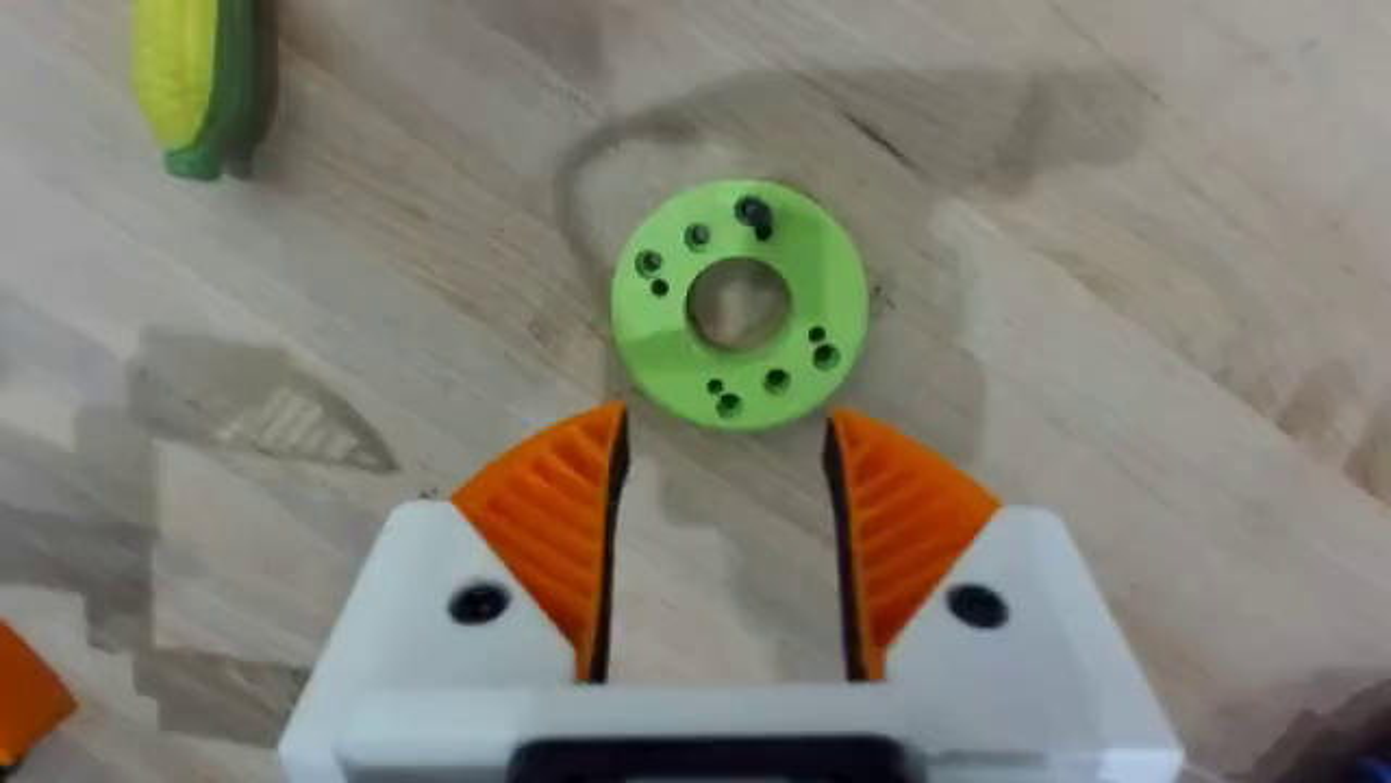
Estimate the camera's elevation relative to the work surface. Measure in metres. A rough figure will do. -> Roughly 0.29 m.
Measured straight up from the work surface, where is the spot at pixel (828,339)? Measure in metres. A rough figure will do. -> Roughly 0.02 m.
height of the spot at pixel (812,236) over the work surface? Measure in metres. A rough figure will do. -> Roughly 0.02 m.
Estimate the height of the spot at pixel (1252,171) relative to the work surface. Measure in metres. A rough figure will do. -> Roughly 0.00 m.
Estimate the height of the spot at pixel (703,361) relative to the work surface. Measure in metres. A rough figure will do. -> Roughly 0.02 m.
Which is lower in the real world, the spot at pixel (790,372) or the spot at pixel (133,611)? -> The spot at pixel (133,611).
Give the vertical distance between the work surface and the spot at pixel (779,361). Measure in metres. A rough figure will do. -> Roughly 0.02 m.
